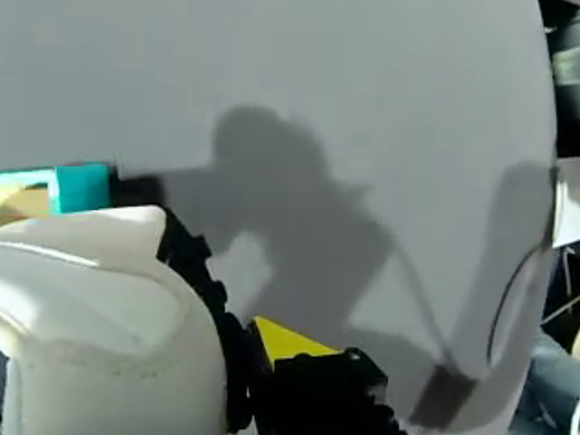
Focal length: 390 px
Question: Which one is more distant from the lens: pixel x=363, y=324 or pixel x=518, y=379?
Answer: pixel x=518, y=379

Question: How much extra distance from the camera does pixel x=438, y=66 have compared with pixel x=97, y=92? (Unit: cm)
Answer: about 7.1 cm

Question: What is the distance between the camera and pixel x=328, y=92? (Unit: cm)
Answer: about 40.1 cm

